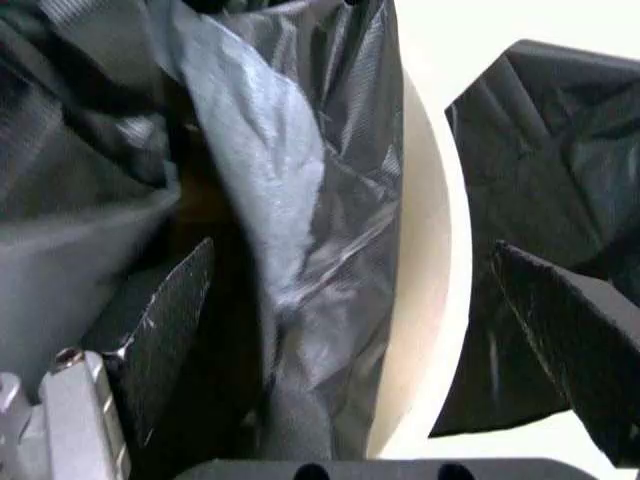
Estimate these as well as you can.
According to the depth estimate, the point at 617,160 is 27.9 cm from the camera.
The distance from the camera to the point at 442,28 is 42.5 cm.
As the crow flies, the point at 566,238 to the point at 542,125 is 8.3 cm.
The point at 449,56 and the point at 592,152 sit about 19.2 cm from each other.
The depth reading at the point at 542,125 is 30.6 cm.
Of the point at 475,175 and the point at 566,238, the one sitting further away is the point at 475,175.
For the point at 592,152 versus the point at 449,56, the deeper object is the point at 449,56.
